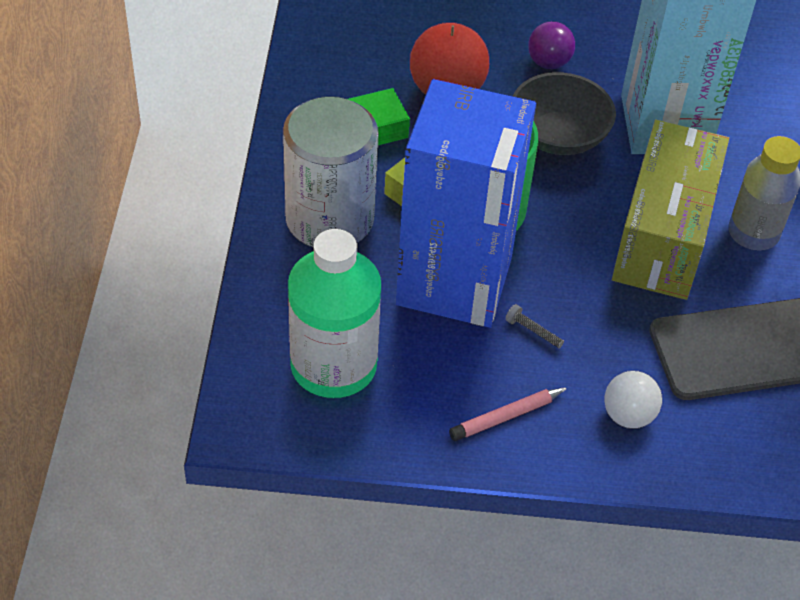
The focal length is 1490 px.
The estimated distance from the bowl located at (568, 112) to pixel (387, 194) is 0.2 m.
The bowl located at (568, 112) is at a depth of 1.3 m.
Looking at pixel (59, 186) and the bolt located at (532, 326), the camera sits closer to the bolt located at (532, 326).
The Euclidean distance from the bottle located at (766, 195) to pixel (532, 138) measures 0.2 m.
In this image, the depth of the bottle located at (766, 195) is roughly 1.2 m.
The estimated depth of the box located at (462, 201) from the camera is 1.1 m.
